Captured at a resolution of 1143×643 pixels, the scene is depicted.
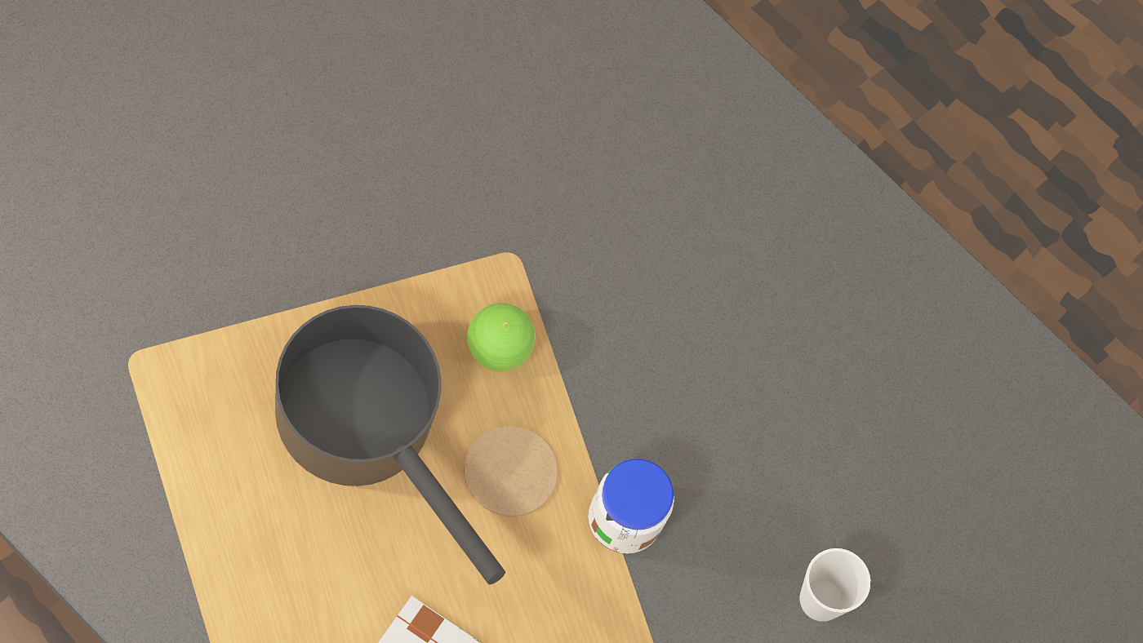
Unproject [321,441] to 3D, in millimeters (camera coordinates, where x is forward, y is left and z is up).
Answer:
(2981, 262, -125)

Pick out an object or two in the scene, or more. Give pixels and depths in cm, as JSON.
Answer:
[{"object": "pot", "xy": [367, 409], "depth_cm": 299.9}, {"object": "coaster", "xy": [510, 471], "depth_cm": 299.6}]

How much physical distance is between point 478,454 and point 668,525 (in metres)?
0.214

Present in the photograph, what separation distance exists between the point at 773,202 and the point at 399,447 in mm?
537

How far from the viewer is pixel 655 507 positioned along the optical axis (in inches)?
114.28

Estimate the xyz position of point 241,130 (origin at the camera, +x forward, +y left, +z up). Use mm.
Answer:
(3093, 359, 207)

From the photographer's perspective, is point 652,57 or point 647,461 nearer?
point 647,461

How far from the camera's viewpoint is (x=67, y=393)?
2.968 m

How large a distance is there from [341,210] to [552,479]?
0.374m

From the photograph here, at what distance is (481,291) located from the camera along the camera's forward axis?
10.054 feet

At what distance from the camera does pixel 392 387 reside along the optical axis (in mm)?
3011

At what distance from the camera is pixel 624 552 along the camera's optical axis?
297.8 centimetres

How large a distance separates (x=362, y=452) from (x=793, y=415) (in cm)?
46.6

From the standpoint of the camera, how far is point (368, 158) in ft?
10.174

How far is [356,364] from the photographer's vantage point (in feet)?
9.890

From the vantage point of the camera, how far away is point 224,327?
3.014 m
